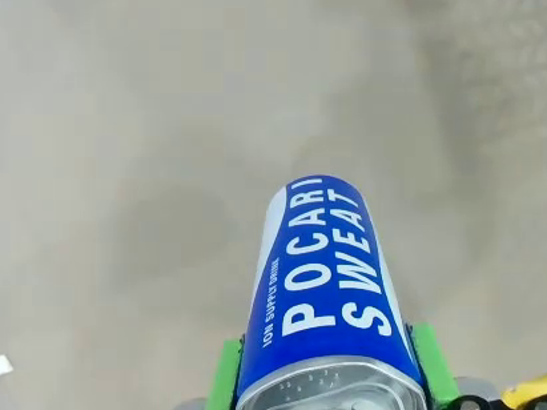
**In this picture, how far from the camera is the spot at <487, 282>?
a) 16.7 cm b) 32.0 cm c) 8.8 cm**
b

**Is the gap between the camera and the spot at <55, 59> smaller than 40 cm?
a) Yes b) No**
a

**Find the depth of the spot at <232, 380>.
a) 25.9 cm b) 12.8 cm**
b

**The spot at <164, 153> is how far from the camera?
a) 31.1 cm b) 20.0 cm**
a

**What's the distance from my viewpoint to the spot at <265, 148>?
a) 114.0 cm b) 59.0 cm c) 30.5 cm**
c

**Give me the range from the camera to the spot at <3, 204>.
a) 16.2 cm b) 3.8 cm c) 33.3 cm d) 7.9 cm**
c

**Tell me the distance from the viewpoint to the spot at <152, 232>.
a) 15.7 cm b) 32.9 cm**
b

